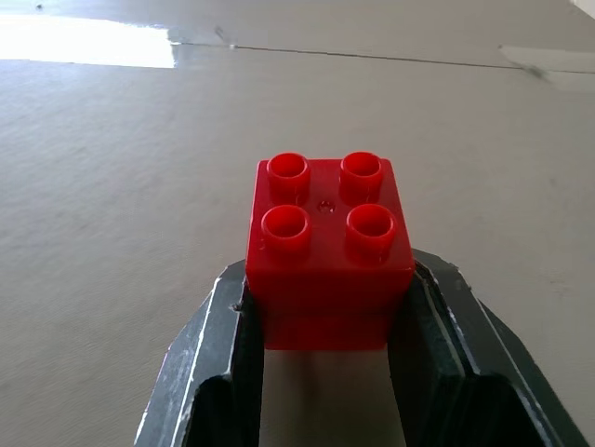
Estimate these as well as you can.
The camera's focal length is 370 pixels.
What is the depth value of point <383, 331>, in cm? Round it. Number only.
8

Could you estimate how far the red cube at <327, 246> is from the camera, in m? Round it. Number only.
0.07

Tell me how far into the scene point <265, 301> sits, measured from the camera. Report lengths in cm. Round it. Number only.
7

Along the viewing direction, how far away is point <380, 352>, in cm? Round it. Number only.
9

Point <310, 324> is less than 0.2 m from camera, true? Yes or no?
yes

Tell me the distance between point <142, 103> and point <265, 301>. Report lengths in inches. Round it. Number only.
5

